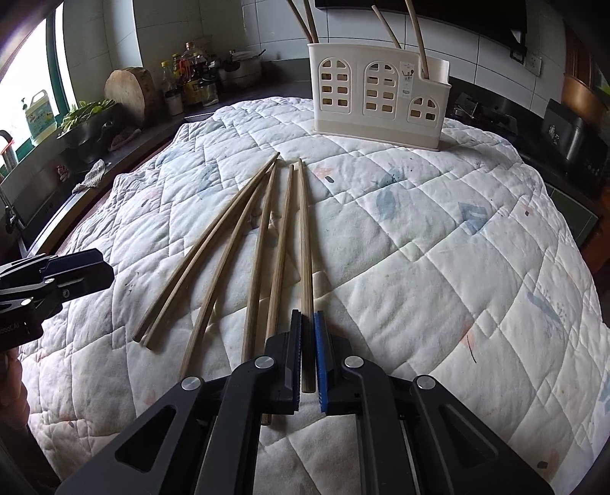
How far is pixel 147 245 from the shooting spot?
18.9 cm

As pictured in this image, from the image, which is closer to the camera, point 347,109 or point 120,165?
point 347,109

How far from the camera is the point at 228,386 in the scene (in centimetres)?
6.4

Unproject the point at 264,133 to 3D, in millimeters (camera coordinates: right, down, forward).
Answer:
(-63, -201, 332)

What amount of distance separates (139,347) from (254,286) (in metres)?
0.097

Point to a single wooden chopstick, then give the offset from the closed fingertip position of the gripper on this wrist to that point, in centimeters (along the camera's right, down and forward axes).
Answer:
(306,244), offset (0.1, -4.7, 4.0)

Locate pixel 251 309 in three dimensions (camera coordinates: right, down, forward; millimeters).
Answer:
(-32, 31, 139)

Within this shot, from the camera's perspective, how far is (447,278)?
14.7cm

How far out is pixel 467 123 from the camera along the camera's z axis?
18.96 inches

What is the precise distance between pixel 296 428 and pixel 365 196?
19.3 cm

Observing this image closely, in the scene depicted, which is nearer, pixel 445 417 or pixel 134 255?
pixel 445 417

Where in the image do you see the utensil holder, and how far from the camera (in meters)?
[378, 95], 0.243 meters

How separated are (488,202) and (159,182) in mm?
422

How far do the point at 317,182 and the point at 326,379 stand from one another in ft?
0.643

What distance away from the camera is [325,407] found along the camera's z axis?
6.6 centimetres

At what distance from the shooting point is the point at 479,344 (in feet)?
0.374

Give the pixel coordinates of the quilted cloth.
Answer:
[439, 236]

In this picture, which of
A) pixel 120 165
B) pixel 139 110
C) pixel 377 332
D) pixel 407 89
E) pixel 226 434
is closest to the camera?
pixel 226 434

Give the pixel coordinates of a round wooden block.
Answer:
(132, 93)

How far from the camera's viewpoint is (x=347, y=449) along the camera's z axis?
8.7 cm

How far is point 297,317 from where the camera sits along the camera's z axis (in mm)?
116
